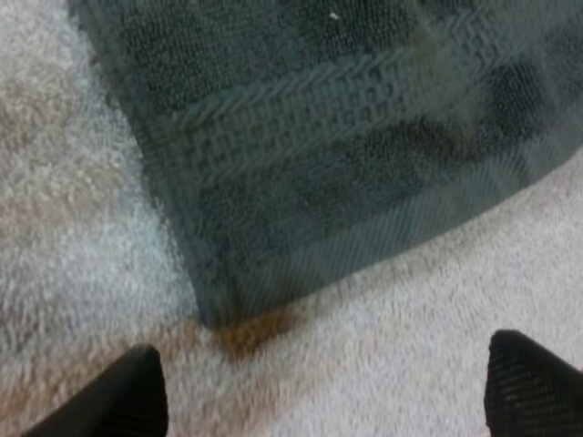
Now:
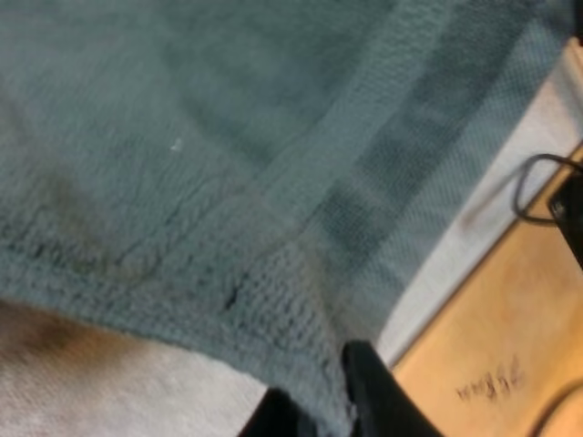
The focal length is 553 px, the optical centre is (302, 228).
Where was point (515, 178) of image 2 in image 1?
out of view
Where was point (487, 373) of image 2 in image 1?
out of view
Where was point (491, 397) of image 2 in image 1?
out of view
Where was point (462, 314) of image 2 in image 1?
out of view
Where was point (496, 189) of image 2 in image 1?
out of view
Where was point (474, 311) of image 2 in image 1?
out of view
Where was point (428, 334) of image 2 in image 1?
out of view
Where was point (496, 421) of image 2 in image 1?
out of view
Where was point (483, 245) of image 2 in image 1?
out of view
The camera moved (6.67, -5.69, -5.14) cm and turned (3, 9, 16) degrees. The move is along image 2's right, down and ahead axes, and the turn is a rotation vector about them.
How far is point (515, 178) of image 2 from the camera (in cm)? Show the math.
Same point in image 1: out of view, so can't triangulate
Depth by eye: about 42.6 cm
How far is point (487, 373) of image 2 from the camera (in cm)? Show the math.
Same point in image 1: out of view, so can't triangulate
Depth by eye: about 37.7 cm
